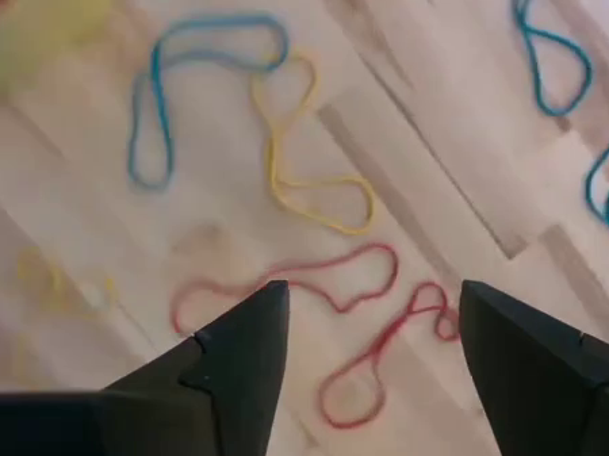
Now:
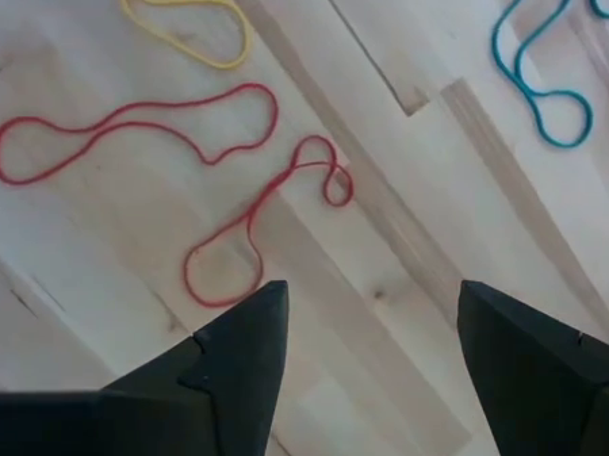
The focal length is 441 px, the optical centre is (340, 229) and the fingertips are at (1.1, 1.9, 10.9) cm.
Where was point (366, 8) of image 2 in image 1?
[473, 170]
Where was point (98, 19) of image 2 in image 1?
[254, 202]
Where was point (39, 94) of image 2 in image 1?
[208, 263]
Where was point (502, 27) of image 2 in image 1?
[595, 176]
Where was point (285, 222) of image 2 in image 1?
[403, 357]
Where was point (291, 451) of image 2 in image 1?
out of view
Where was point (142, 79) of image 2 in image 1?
[288, 246]
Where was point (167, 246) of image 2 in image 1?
[306, 381]
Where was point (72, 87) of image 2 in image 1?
[233, 256]
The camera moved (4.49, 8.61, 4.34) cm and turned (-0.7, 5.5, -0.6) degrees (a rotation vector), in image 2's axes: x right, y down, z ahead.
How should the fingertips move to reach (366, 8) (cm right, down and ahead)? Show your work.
Same point in image 1: (473, 170)
Lens distortion: small
With the camera's turn undone = (473, 170) rotated by (0.7, -5.5, 0.6) degrees = (429, 167)
Parallax in y = 167 - 8 = 159 px
Pixels from centre = 167 - 229 = -62 px
Depth = (focal length × move down - pixels from centre × move ahead) / parallax = (441 × 8.61 - (-62) × 4.34) / 159 = (3797.01 - (-269.08)) / 159 = 4066.09 / 159 = 25.6 cm
Right of the camera = (x - centre x) × depth / focal length = (366 - 340) × 25.6 / 441 = 1.5 cm
Down from the camera = (y - centre y) × depth / focal length = (8 - 229) × 25.6 / 441 = -12.8 cm
Offset = (right, down, depth) - fingertips = (1.5, -12.8, 25.6) - (1.1, 1.9, 10.9) = (0.4, -14.7, 14.7) cm
If I closed now, would that point be between the fingertips? no
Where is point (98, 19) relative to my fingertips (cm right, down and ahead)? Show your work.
Same point in image 1: (254, 202)
Lens distortion: small
With the camera's turn undone = (254, 202) rotated by (0.7, -5.5, 0.6) degrees = (209, 195)
Parallax in y = 195 - 19 = 176 px
Pixels from centre = 195 - 229 = -34 px
Depth = (focal length × move down - pixels from centre × move ahead) / parallax = (441 × 8.61 - (-34) × 4.34) / 176 = (3797.01 - (-147.56)) / 176 = 3944.57 / 176 = 22.4 cm
Right of the camera ≈ -12.5 cm
Down from the camera ≈ -10.8 cm
Offset = (right, down, depth) - fingertips = (-12.5, -10.8, 22.4) - (1.1, 1.9, 10.9) = (-13.6, -12.7, 11.5) cm
If I closed now, would that point be between the fingertips? no
